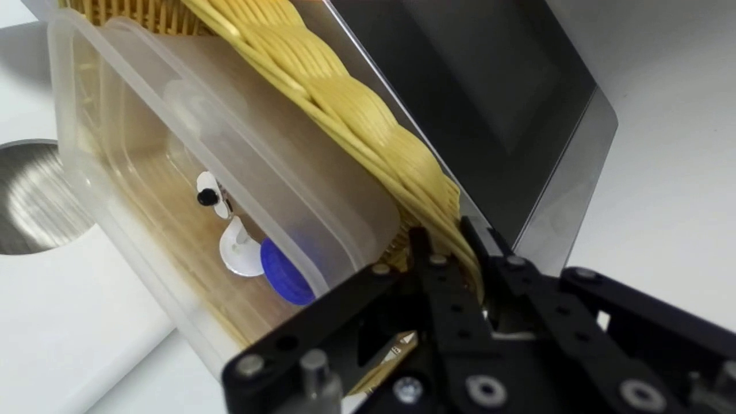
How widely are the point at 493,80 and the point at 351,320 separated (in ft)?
0.69

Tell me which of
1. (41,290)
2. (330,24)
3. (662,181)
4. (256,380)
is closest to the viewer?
(256,380)

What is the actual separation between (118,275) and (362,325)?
9.69 inches

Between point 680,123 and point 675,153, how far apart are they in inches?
1.26

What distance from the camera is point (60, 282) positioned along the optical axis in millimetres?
261

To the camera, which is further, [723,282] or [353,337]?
[723,282]

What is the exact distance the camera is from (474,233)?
0.492ft

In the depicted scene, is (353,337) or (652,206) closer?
(353,337)

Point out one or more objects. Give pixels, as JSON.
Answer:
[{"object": "wicker basket", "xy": [368, 118]}]

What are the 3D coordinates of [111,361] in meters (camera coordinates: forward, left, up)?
(0.274, 0.174, -0.108)

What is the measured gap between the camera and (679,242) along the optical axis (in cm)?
42.9

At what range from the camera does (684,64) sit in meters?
0.34

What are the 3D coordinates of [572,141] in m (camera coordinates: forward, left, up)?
(0.299, -0.160, 0.050)

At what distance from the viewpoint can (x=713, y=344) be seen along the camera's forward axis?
9.3 cm

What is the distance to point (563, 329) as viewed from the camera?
0.292ft

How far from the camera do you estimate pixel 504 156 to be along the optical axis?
240 mm

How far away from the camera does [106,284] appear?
277 millimetres

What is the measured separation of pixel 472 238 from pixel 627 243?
0.41m
